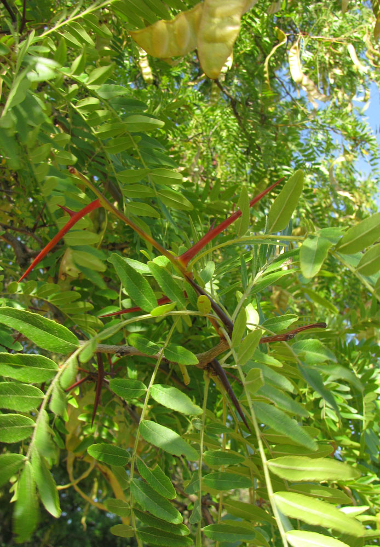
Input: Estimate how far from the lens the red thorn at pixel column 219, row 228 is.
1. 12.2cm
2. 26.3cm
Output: 2. 26.3cm
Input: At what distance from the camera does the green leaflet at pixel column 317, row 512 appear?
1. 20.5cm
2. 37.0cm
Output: 1. 20.5cm
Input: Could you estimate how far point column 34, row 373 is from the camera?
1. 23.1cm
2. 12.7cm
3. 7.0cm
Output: 1. 23.1cm
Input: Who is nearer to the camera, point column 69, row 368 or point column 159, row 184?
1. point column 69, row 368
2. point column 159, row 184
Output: 1. point column 69, row 368
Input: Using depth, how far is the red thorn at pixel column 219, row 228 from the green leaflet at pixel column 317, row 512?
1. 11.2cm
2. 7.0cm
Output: 1. 11.2cm
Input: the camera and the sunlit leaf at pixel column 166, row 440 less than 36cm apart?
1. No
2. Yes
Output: 2. Yes
